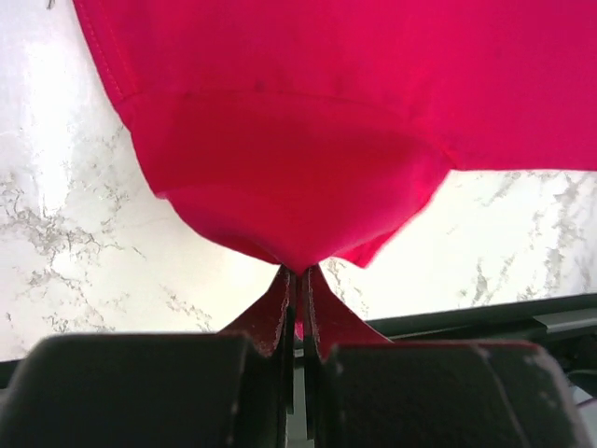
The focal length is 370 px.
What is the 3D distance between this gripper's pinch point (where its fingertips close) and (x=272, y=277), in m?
0.10

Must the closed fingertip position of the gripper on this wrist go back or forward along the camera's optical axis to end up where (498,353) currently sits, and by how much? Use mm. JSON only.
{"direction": "back", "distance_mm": 117}

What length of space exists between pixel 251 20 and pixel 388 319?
23.8cm

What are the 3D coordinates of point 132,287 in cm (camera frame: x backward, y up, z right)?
(-20.8, -3.6, -9.8)

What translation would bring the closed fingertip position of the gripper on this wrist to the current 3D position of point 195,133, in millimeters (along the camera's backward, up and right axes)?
(-35, 65, -53)

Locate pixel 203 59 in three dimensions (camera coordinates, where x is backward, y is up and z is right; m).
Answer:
(-0.179, 0.082, -0.049)

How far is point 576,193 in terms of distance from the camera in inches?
13.49

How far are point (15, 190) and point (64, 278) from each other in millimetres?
50

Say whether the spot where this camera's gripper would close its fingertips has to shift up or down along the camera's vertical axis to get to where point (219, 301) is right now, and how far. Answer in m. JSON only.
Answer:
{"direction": "down", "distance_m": 0.030}

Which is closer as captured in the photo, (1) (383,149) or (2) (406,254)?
(1) (383,149)

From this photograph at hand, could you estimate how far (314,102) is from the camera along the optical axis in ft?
0.67

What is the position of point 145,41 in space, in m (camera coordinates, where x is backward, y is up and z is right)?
(-0.166, 0.084, -0.072)

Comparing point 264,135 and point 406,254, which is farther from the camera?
point 406,254

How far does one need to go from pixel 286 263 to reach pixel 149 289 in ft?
0.37

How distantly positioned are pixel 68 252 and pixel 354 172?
16.0cm

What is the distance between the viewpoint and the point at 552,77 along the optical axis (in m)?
0.27

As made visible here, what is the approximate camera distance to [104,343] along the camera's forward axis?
0.111 ft

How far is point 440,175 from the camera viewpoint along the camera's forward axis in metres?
0.27

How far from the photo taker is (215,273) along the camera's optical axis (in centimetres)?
22.5

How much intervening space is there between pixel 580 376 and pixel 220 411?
53.5 cm

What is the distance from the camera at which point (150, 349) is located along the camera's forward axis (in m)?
0.03

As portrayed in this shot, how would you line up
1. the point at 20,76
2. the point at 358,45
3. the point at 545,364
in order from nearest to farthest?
the point at 545,364, the point at 20,76, the point at 358,45

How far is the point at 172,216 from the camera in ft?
0.66

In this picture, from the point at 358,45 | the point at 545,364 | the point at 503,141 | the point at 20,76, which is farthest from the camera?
the point at 503,141

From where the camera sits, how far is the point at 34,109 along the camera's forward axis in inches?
6.35

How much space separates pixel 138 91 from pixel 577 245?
42.6 centimetres
